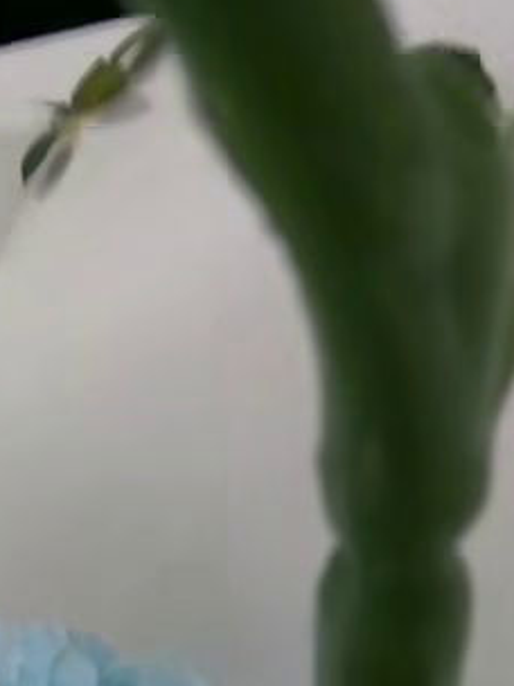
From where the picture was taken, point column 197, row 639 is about 34.1 cm away.
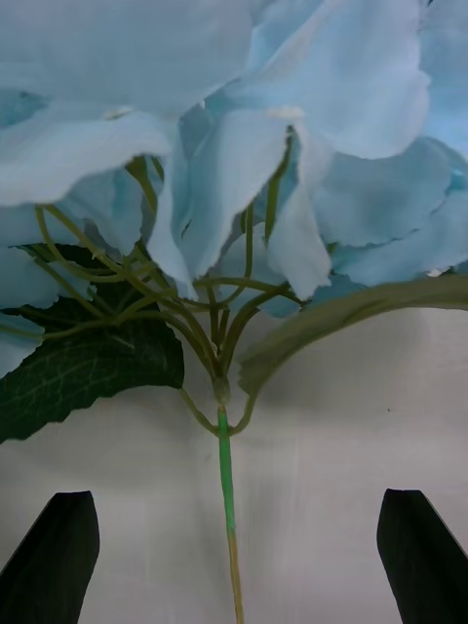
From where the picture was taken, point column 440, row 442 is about 13.9 cm away.
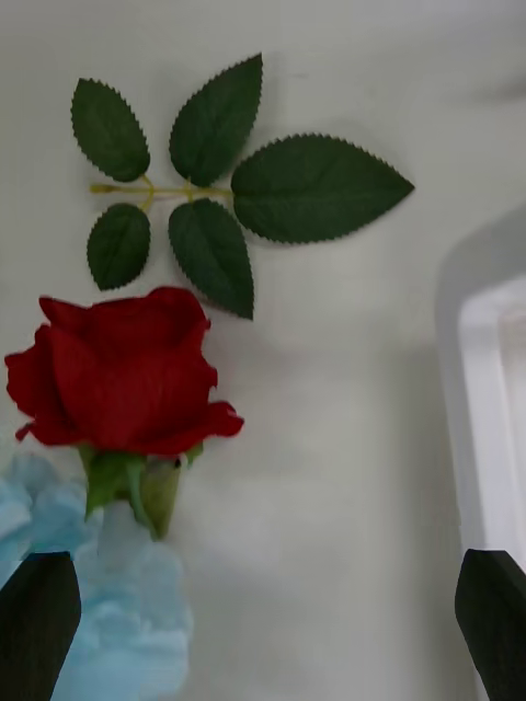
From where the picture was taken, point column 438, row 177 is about 17.6 cm away.
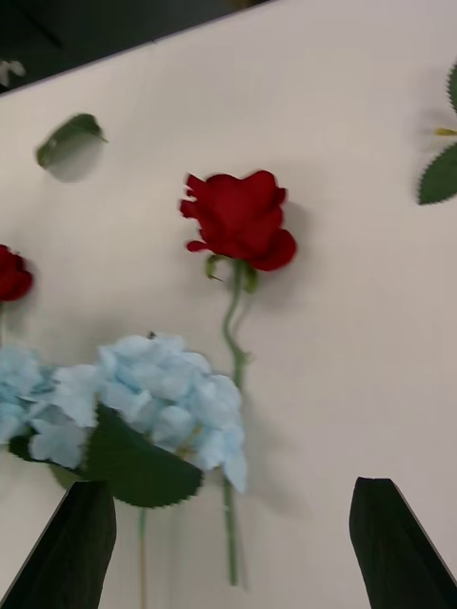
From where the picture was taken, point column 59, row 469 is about 37.9 cm away.
